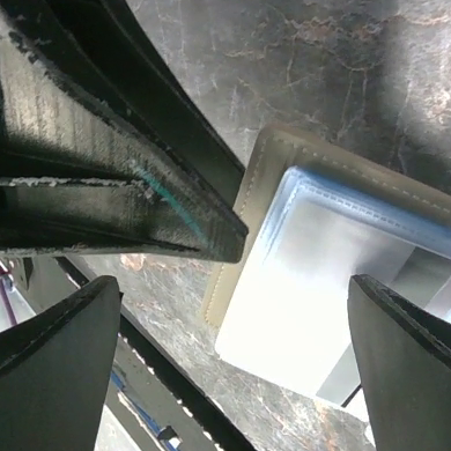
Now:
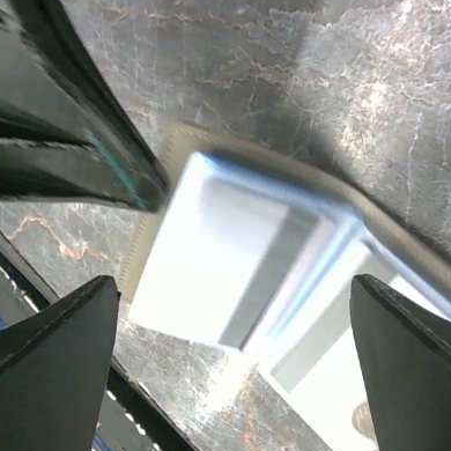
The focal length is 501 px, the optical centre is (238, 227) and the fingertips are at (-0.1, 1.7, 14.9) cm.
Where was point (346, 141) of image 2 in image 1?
[411, 101]
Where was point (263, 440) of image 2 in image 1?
out of view
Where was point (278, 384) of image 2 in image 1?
[356, 409]
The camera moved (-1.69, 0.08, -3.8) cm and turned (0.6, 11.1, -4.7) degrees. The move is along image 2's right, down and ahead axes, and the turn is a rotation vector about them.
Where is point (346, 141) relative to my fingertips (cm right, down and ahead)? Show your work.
Match in image 1: (411, 101)
Lens distortion: small
With the camera's turn undone = (411, 101) rotated by (-0.6, -11.1, 4.7) degrees = (317, 122)
Shift in x = 317 - 346 = -29 px
Pixels from centre = 317 - 238 = 79 px
Depth = (focal length * move right - pixels from centre * move ahead) / shift = (501 * (-1.69) - 79 * (-3.8)) / (-29) = (-846.69 - (-300.2)) / (-29) = -546.49 / (-29) = 18.8 cm
Right of the camera = (x - centre x) * depth / focal length = (346 - 238) * 18.8 / 501 = 4.1 cm
Down from the camera = (y - centre y) * depth / focal length = (141 - 227) * 18.8 / 501 = -3.2 cm
From the fingertips = (right, down, depth) - fingertips = (4.1, -3.2, 18.8) - (-0.1, 1.7, 14.9) = (4.2, -4.9, 3.9) cm
Between the fingers? no
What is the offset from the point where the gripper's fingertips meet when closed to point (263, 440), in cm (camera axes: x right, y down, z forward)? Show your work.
Match in image 1: out of view, so can't triangulate
Depth ~ 27.0 cm
Right of the camera = (x - centre x) * depth / focal length = (263 - 238) * 27.0 / 501 = 1.3 cm
Down from the camera = (y - centre y) * depth / focal length = (440 - 227) * 27.0 / 501 = 11.5 cm
From the fingertips = (right, down, depth) - fingertips = (1.3, 11.5, 27.0) - (-0.1, 1.7, 14.9) = (1.4, 9.8, 12.1) cm
Between the fingers? no
